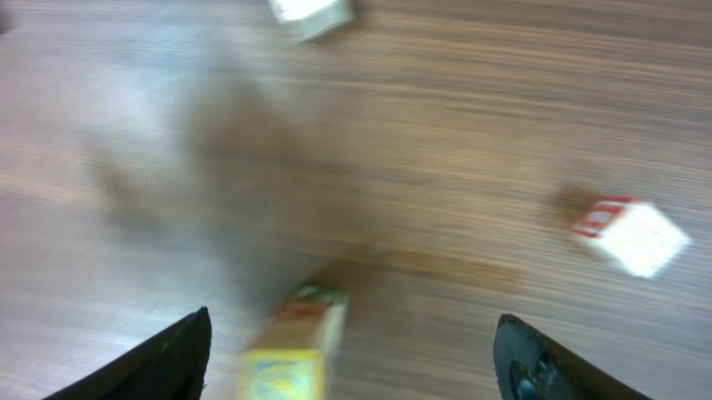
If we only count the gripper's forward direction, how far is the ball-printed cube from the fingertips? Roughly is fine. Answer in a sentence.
In the gripper's forward direction, the gap from the tips to the ball-printed cube measures 9 cm.
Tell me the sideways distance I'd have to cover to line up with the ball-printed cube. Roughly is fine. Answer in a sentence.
In the left-right direction, the ball-printed cube is displaced from the claw by 14 cm to the right.
